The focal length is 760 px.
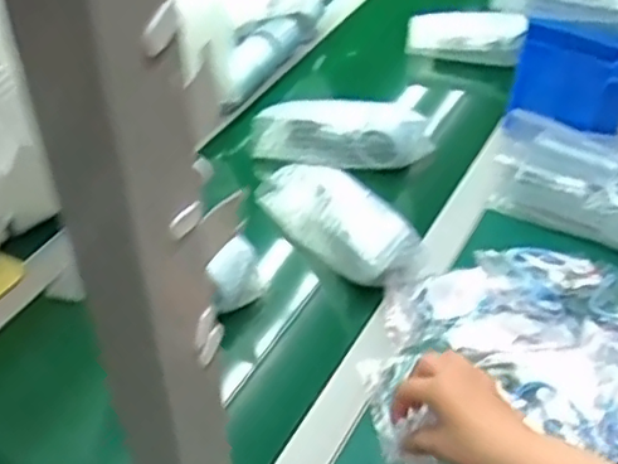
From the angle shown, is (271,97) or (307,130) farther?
(271,97)

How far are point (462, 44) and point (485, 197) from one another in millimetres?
284

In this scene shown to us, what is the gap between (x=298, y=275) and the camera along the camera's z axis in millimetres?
851

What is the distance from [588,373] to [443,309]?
0.15 meters

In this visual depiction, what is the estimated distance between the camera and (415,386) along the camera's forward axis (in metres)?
0.55

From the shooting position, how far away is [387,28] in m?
1.09

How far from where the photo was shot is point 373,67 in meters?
1.14

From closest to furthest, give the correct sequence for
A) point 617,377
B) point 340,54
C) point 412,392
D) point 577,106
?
point 412,392
point 617,377
point 577,106
point 340,54

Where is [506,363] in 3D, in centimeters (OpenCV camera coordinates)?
(17.7, 11.8, 67.8)

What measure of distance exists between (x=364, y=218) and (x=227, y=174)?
0.846 ft

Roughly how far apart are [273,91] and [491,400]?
74.5 cm

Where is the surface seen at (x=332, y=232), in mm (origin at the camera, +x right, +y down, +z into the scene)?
(24, 1, 771)

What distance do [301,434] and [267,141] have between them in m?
0.39

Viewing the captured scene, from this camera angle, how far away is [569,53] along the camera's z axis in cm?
83.8

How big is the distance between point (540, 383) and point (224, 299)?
11.74 inches

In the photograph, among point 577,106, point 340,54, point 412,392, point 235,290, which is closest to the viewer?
point 412,392

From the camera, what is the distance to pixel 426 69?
1147mm

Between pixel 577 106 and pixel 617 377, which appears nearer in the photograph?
pixel 617 377

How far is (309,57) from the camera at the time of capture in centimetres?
115.3

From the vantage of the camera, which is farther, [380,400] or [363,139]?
[363,139]

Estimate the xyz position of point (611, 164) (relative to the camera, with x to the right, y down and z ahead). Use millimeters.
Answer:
(334, -74, 835)

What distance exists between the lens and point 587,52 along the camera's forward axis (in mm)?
826

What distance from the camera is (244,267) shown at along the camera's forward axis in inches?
28.57
